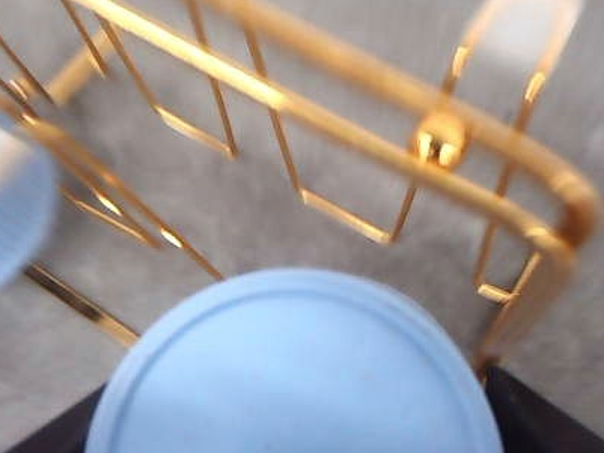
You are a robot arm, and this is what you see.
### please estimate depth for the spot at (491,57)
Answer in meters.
0.310

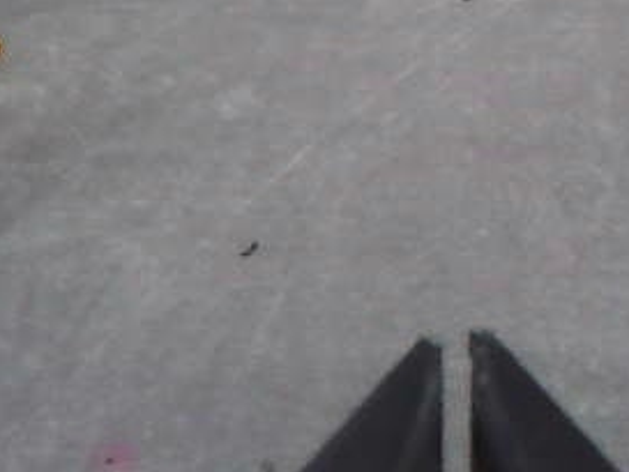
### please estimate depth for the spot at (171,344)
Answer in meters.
0.291

